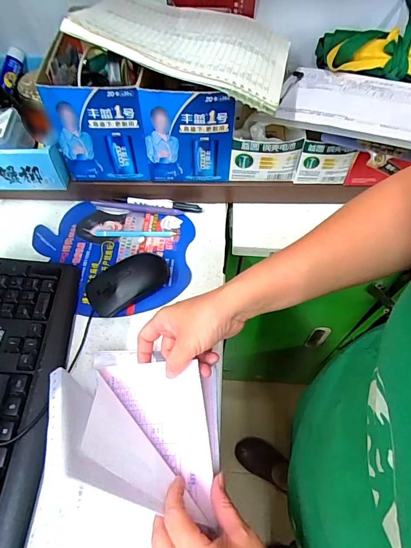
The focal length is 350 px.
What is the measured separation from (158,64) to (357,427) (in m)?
0.41

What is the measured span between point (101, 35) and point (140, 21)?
0.09 m

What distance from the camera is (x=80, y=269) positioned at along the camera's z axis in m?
0.49

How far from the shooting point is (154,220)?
54.3cm

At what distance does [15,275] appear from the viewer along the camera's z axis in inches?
17.76

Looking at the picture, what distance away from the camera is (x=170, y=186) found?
53.8 centimetres

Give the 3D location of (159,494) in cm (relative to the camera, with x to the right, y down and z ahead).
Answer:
(-4.1, 19.3, 30.6)

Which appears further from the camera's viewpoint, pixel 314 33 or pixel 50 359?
pixel 314 33

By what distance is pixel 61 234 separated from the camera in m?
0.53

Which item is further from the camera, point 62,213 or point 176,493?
point 62,213

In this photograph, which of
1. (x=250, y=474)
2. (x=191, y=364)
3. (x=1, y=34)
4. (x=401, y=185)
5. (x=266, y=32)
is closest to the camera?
(x=401, y=185)

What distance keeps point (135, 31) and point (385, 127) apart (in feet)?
1.07

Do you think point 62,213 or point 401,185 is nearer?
point 401,185

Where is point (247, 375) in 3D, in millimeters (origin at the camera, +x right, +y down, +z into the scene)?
(141, 340, 1170)

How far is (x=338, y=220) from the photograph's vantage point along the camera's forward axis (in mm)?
313

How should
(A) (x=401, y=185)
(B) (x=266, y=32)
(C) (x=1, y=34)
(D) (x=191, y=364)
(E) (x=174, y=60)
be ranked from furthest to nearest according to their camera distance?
(C) (x=1, y=34), (B) (x=266, y=32), (E) (x=174, y=60), (D) (x=191, y=364), (A) (x=401, y=185)

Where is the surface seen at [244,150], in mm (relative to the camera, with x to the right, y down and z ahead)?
(53, -170, 483)

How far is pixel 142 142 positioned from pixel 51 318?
0.26 metres

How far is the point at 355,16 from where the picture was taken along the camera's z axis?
51.6 centimetres

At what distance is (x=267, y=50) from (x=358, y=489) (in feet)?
1.64

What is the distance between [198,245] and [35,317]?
0.24m

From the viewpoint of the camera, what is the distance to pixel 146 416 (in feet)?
1.22

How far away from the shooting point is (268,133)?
515 mm
